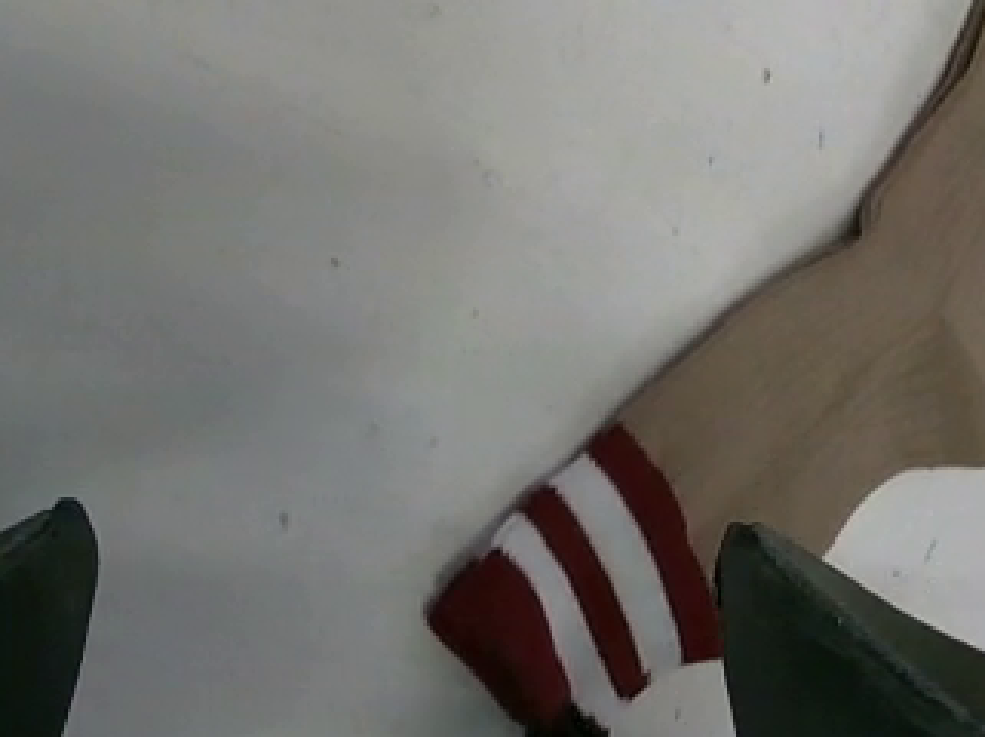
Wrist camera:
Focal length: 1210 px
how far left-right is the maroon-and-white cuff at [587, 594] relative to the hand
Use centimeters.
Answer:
3.7 cm right, more or less.
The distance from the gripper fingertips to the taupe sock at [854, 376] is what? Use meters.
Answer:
Something like 0.198 m.
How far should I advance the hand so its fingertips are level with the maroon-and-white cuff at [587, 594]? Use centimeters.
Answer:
Something like 6.1 cm.
